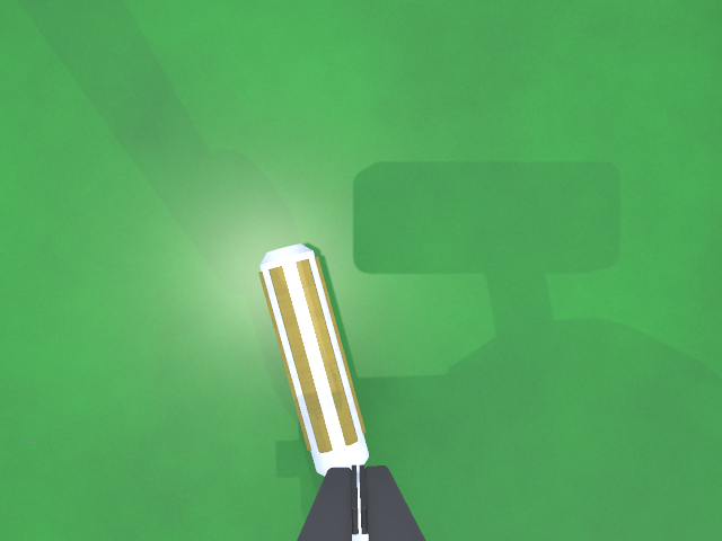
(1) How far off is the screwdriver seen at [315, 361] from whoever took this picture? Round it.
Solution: Estimated at 17 centimeters.
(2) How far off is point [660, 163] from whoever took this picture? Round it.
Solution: Estimated at 18 centimeters.
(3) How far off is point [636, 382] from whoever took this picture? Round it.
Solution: Estimated at 18 centimeters.
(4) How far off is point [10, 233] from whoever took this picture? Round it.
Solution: Estimated at 18 centimeters.
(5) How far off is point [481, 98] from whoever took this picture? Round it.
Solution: Estimated at 18 centimeters.
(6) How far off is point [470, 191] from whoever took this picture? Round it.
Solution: Estimated at 18 centimeters.
